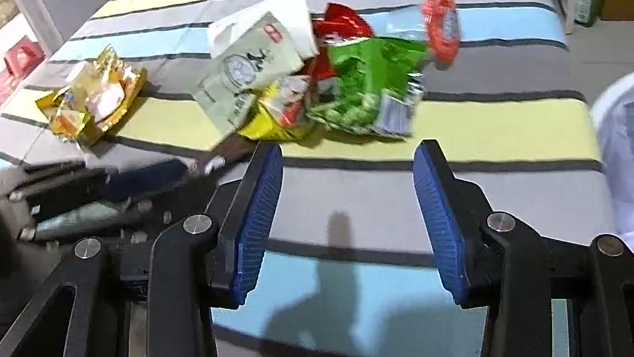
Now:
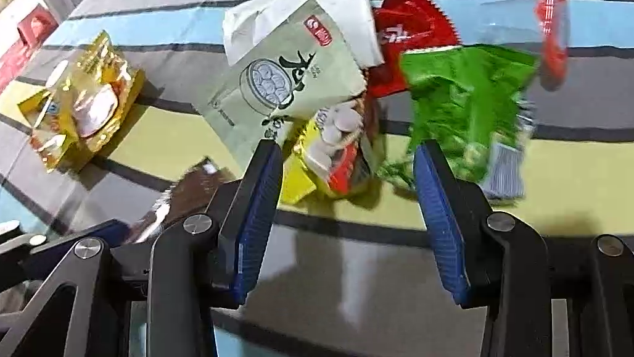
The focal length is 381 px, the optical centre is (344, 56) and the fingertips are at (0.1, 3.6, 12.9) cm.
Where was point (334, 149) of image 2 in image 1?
[287, 101]
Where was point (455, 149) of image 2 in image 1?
[357, 99]
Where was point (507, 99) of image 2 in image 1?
[402, 73]
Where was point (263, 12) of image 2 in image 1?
[236, 23]
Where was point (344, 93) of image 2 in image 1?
[289, 70]
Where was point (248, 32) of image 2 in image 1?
[225, 37]
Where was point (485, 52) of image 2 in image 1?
[386, 42]
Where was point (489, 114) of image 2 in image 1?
[382, 76]
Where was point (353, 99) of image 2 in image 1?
[296, 74]
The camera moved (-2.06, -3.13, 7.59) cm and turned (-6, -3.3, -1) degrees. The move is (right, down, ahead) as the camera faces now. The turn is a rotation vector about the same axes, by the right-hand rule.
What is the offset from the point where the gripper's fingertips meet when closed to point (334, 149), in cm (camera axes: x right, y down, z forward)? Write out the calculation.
In image 1: (287, 101)
Lens distortion: small
With the camera's turn undone = (287, 101) rotated by (6, 3.3, 1) degrees = (309, 60)
Parallax in y = 60 - 149 = -89 px
Pixels from centre = 60 - 56 = 4 px
Depth = (focal length × move down - pixels from centre × move ahead) / parallax = (381 × (-3.13) - 4 × 7.59) / (-89) = (-1192.53 - 30.36) / (-89) = -1222.89 / (-89) = 13.7 cm
Right of the camera = (x - centre x) × depth / focal length = (334 - 344) × 13.7 / 381 = -0.4 cm
Down from the camera = (y - centre y) × depth / focal length = (149 - 56) × 13.7 / 381 = 3.3 cm
From the fingertips = (right, down, depth) - fingertips = (-0.4, 3.3, 13.7) - (0.1, 3.6, 12.9) = (-0.5, -0.3, 0.8) cm
Is that point where the fingertips would close? maybe
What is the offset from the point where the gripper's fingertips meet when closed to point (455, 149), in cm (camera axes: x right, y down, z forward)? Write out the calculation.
In image 1: (357, 99)
Lens distortion: small
With the camera's turn undone = (357, 99) rotated by (6, 3.3, 1) degrees = (378, 59)
Parallax in y = 59 - 149 = -90 px
Pixels from centre = 59 - 56 = 3 px
Depth = (focal length × move down - pixels from centre × move ahead) / parallax = (381 × (-3.13) - 3 × 7.59) / (-90) = (-1192.53 - 22.77) / (-90) = -1215.3 / (-90) = 13.5 cm
Right of the camera ≈ 4.1 cm
Down from the camera ≈ 3.4 cm
From the fingertips = (right, down, depth) - fingertips = (4.1, 3.4, 13.5) - (0.1, 3.6, 12.9) = (4.0, -0.2, 0.6) cm
Is that point where the fingertips would close? maybe
